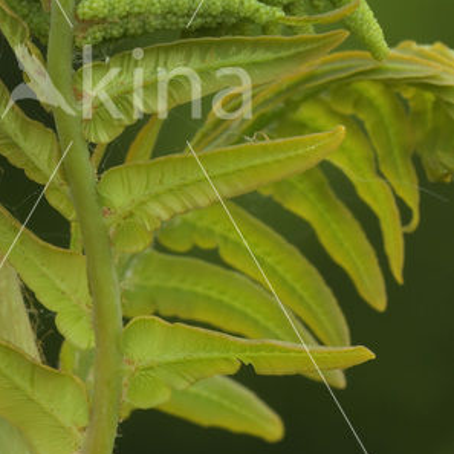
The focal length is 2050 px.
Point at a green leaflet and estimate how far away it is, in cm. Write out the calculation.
Position in the image: (187, 74)
Opposite edges: (83, 101), (343, 34)
Size in the image = sqrt((343 - 83)^2 + (101 - 34)^2) = 268 px
True size ≈ 2.2 cm
Depth = focal length * true size / size in the image = 2050 * 2.2 / 268 = 16.8 cm
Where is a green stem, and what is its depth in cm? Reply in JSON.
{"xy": [84, 170], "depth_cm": 16.9}
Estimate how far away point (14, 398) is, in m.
0.173
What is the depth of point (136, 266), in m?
0.199
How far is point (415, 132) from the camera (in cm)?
19.7
